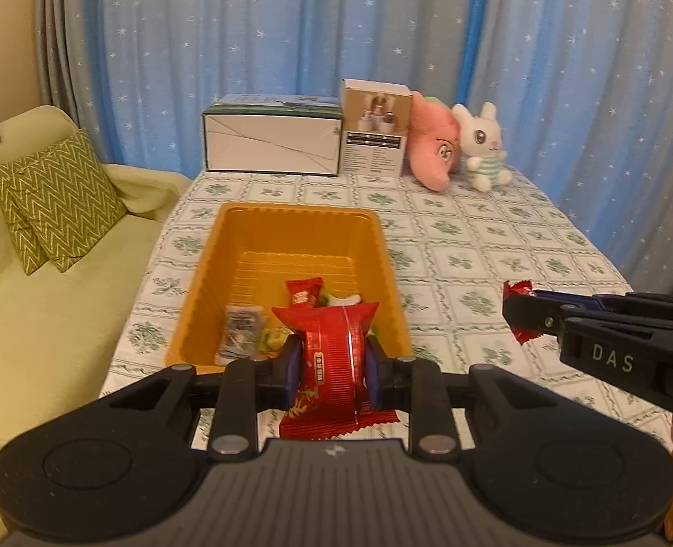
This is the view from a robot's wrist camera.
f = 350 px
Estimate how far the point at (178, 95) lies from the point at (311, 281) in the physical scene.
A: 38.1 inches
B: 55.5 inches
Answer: A: 38.1 inches
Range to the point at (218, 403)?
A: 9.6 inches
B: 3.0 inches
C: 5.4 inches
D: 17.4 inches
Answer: B: 3.0 inches
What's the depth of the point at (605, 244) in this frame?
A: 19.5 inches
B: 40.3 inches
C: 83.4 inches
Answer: B: 40.3 inches
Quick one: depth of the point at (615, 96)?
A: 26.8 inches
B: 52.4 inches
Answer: A: 26.8 inches
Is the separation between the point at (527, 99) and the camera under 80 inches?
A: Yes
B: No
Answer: A: Yes
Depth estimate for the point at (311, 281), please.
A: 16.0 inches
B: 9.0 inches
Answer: A: 16.0 inches
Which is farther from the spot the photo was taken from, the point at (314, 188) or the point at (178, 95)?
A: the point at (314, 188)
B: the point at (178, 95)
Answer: B: the point at (178, 95)
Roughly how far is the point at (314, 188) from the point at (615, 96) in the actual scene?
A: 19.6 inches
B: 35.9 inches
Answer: B: 35.9 inches
